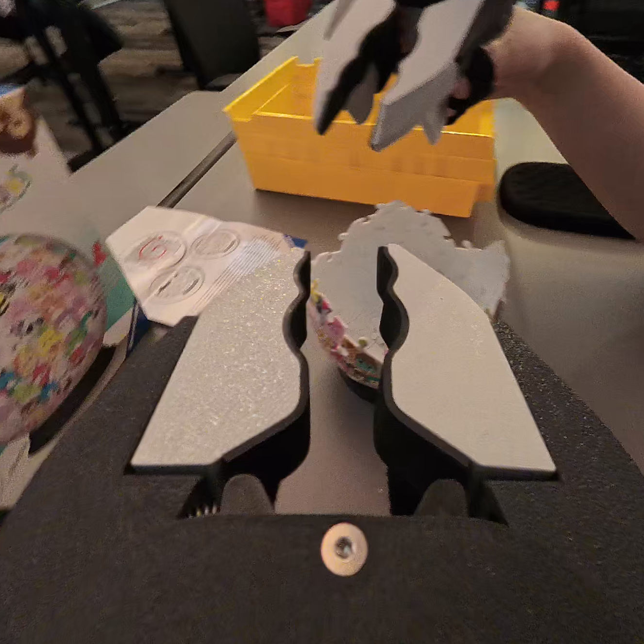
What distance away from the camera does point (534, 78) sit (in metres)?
0.243

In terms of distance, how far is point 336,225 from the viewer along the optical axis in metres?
0.423

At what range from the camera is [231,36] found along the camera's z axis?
1.210 m

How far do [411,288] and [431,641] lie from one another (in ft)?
0.240

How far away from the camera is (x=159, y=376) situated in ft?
0.269

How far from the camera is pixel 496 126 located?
0.574 metres

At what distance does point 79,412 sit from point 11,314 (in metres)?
0.091

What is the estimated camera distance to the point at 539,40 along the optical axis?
0.744ft

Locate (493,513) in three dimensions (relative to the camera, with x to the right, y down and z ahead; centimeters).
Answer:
(2.6, 2.8, 6.2)

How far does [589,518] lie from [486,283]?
19.2 centimetres

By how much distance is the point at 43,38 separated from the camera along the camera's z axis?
4.724 ft

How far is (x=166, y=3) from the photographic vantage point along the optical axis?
1.006 meters

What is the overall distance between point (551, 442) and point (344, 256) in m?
0.218

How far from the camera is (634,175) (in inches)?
10.30

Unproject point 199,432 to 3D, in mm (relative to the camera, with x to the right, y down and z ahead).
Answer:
(-21, 18, 72)

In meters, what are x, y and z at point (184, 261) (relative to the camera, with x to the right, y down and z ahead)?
(-0.135, -0.065, 0.395)

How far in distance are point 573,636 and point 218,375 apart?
2.56 inches
